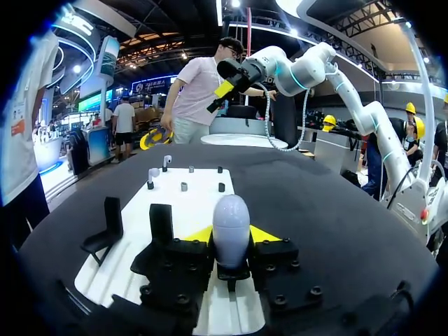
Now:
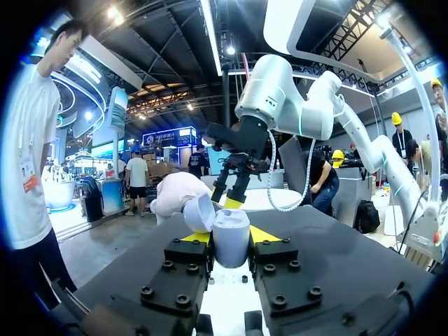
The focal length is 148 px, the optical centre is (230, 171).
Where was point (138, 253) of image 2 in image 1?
[113, 172]
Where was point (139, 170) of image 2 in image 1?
[126, 115]
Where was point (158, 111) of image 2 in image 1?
[150, 60]
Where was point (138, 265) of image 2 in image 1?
[111, 180]
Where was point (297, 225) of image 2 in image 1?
[282, 159]
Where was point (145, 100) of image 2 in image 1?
[137, 49]
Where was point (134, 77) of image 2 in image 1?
[127, 26]
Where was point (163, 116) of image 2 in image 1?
[155, 64]
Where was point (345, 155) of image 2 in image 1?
[337, 122]
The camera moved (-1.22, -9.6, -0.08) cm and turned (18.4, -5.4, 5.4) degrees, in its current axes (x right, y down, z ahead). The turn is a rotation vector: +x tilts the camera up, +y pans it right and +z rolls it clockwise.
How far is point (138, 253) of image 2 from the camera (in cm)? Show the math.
Same point in image 1: (113, 172)
Lens distortion: too large to triangulate
Depth by eye ~ 28.6 cm
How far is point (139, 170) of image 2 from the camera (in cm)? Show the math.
Same point in image 1: (126, 115)
Lens distortion: too large to triangulate
Depth by eye ~ 241.3 cm
